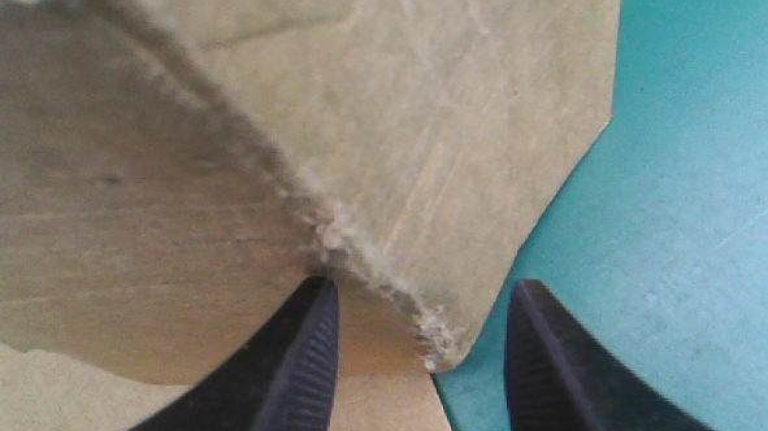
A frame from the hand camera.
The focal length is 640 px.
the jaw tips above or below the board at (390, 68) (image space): Below.
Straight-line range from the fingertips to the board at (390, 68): 5.0cm.
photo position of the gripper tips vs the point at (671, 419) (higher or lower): Higher.
